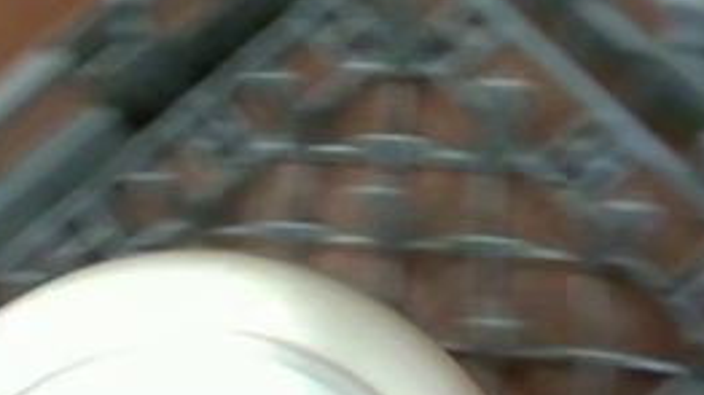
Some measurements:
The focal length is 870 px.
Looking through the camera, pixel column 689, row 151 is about 0.34 m away.
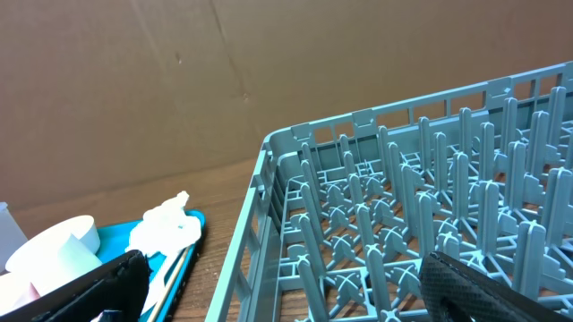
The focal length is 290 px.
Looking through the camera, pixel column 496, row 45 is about 0.51 m away.
